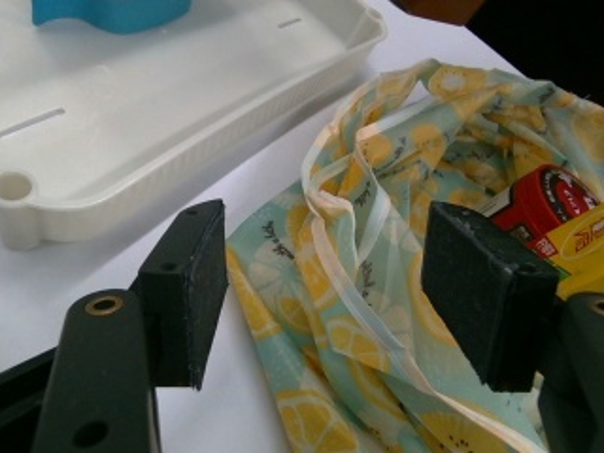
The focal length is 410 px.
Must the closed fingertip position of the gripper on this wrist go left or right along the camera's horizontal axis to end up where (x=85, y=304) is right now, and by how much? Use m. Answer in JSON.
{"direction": "left", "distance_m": 0.043}

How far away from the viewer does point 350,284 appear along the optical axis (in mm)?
155

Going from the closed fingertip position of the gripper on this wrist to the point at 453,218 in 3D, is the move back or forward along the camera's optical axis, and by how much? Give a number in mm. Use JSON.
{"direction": "back", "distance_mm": 18}

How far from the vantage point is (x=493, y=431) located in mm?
133

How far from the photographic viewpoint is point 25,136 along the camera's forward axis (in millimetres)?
194

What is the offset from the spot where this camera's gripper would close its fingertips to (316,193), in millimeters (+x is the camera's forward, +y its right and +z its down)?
(96, 2, -19)

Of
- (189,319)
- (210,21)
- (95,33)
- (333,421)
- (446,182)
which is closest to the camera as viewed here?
(189,319)

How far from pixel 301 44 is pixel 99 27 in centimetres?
15.7

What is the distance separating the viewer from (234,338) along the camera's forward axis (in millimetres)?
192

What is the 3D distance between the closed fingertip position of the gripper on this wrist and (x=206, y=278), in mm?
38

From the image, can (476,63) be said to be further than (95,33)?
Yes

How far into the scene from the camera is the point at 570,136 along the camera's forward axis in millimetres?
312

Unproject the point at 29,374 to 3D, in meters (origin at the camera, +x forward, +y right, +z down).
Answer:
(0.063, -0.044, 0.024)

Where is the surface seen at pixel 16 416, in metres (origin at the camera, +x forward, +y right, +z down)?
(0.059, -0.043, 0.028)

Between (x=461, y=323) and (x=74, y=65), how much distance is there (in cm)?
24.4

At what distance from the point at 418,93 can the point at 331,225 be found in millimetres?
179

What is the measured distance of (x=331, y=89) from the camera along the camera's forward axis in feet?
1.075

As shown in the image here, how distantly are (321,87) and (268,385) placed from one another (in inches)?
8.43

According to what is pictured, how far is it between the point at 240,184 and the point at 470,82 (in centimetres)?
18.7

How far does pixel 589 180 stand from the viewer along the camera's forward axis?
0.301 meters

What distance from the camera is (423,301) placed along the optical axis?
0.170 metres

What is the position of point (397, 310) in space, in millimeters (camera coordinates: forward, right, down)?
(175, 40, 35)

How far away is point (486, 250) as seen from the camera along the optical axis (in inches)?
3.19

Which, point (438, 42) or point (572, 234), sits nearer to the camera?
point (572, 234)

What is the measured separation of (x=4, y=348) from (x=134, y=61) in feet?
0.592

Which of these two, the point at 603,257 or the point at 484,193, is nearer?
the point at 603,257

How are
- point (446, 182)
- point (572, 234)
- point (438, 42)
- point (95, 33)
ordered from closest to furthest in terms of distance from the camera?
point (572, 234), point (95, 33), point (446, 182), point (438, 42)
